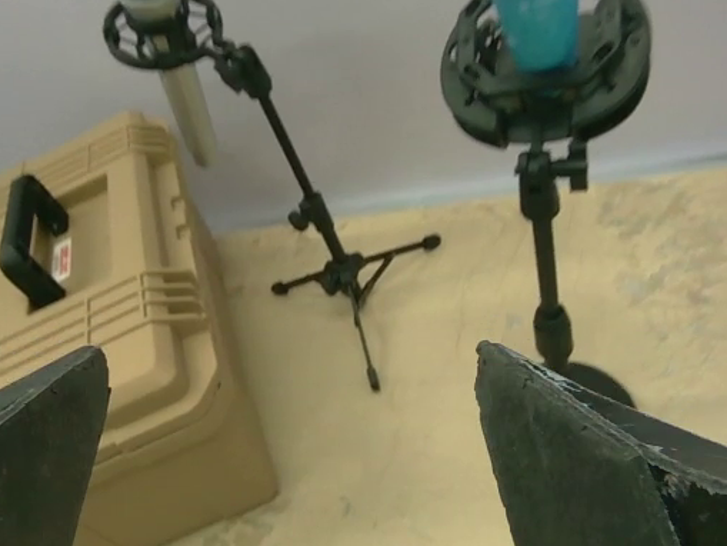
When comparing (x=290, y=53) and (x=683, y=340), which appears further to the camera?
(x=290, y=53)

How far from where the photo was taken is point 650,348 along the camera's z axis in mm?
552

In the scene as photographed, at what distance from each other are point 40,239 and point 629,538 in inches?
23.28

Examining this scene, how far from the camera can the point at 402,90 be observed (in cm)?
67.4

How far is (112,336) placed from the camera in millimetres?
427

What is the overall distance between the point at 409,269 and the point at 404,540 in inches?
11.57

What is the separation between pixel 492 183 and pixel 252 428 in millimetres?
398

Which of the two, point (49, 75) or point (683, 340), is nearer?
point (683, 340)

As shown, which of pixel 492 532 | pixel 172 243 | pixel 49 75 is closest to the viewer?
pixel 492 532

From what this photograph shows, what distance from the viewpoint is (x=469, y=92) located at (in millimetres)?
346

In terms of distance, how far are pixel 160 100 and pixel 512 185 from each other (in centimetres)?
42.3

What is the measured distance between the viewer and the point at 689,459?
0.267 ft

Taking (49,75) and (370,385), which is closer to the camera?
(370,385)

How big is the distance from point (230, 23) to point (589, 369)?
0.480 meters

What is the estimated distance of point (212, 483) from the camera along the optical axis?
0.492 meters

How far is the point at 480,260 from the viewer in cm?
67.0

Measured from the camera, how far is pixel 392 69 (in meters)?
0.655

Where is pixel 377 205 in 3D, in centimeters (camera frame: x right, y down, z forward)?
(1.5, -8.4, 77.8)

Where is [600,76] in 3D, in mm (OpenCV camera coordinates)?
(114, -95, 316)

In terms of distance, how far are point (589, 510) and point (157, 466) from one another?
41.6cm

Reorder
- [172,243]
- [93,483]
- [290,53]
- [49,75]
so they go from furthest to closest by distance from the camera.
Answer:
[49,75]
[290,53]
[172,243]
[93,483]

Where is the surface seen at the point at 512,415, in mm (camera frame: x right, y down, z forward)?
(28, 28, 123)

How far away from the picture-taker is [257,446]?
1.733ft
